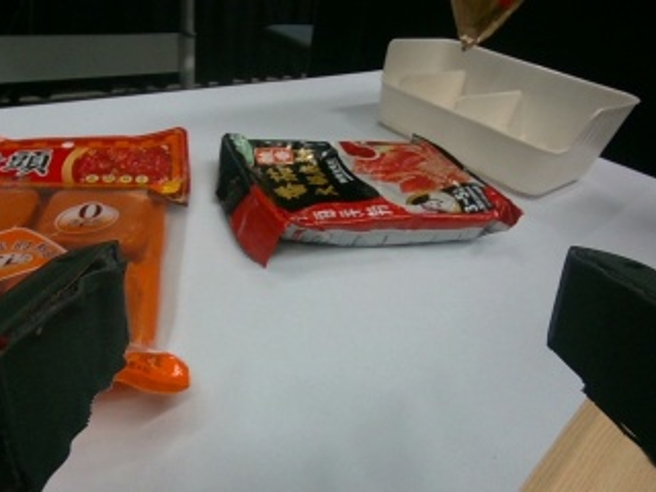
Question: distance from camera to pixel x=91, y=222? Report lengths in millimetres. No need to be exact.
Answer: 249 mm.

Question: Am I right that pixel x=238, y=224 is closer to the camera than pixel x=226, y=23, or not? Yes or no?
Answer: Yes.

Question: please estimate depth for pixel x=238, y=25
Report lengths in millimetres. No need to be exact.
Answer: 2431 mm.

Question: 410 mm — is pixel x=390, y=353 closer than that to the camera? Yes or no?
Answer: Yes.

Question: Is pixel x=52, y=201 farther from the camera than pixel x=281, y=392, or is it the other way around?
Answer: Pixel x=52, y=201.

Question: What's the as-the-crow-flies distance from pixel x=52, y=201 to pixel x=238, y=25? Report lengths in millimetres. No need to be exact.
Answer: 2503 mm.

